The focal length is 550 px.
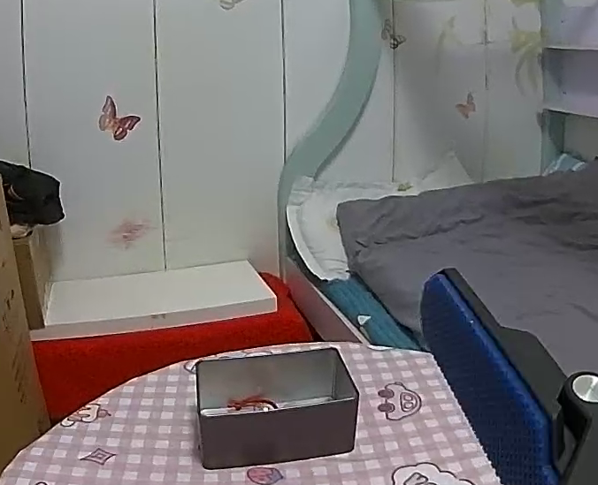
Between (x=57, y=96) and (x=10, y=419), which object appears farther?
(x=57, y=96)

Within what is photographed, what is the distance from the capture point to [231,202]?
1.725 meters

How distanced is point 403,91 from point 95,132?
1.025 metres

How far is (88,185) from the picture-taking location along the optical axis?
5.094 ft

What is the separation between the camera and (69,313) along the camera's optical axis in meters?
1.407

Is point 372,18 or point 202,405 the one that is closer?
point 202,405

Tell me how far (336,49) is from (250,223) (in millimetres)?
626

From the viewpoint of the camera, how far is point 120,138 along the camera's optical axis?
60.71 inches

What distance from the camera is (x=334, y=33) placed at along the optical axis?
165.9 cm

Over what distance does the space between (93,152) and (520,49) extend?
1615 mm

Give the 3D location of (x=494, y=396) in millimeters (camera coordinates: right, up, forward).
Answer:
(35, -29, 92)

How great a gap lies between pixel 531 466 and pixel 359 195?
1743 mm

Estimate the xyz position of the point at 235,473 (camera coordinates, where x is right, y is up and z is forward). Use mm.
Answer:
(-49, -216, 471)

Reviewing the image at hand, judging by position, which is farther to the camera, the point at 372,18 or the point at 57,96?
the point at 372,18

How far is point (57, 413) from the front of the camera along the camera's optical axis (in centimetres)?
135.8

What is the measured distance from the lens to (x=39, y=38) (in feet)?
4.466

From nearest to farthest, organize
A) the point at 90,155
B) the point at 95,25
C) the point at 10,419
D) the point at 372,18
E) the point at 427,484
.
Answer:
the point at 427,484
the point at 10,419
the point at 95,25
the point at 90,155
the point at 372,18

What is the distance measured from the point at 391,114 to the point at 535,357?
1801mm

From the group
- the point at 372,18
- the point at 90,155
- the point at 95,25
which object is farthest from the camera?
the point at 372,18

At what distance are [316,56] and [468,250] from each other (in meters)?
0.768

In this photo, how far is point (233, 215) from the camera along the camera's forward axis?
1.743 meters

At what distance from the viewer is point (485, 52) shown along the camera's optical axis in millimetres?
1873

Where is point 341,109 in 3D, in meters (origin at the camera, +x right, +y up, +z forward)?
(0.142, 0.424, 1.724)
